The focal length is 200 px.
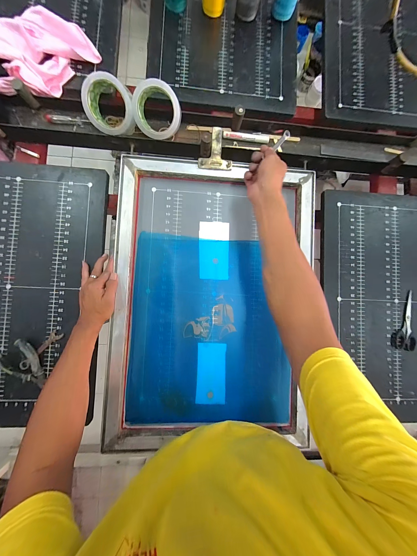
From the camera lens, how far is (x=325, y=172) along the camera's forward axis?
1404 mm

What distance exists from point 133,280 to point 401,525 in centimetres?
49.0

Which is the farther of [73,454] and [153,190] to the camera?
[153,190]

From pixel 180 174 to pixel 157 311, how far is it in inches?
13.12

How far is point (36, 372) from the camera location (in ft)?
1.417

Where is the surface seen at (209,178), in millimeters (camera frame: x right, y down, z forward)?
(4, -244, 484)

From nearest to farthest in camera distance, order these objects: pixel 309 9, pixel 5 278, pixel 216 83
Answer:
pixel 5 278, pixel 216 83, pixel 309 9

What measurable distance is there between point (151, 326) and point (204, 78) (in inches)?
25.63

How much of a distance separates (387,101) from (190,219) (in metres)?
0.670

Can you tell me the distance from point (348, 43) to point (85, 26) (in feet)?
2.379

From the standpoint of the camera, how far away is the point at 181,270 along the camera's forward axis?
0.482 m

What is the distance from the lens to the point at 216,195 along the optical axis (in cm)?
49.8

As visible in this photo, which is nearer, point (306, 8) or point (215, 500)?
point (215, 500)

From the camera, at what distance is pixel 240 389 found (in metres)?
0.483

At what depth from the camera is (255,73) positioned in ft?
1.744

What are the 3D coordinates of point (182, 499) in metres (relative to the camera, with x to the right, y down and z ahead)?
(-0.030, 0.256, 0.228)

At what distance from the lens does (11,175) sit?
18.28 inches

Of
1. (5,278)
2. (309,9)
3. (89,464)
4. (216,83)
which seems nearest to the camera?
(5,278)

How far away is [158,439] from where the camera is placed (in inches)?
17.07

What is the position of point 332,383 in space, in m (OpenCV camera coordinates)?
(0.147, 0.125, 0.233)

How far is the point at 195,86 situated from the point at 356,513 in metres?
0.786

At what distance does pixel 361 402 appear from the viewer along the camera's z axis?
0.693ft
